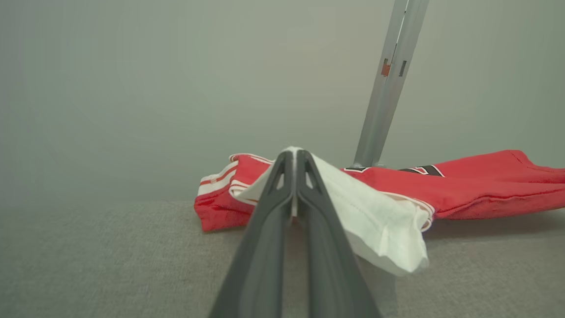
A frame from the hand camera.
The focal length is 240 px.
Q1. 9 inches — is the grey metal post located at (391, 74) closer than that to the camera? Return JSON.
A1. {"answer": false}

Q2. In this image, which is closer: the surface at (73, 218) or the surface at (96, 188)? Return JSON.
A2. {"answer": "surface at (73, 218)"}

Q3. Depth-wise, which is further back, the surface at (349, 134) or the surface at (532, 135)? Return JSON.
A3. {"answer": "surface at (532, 135)"}

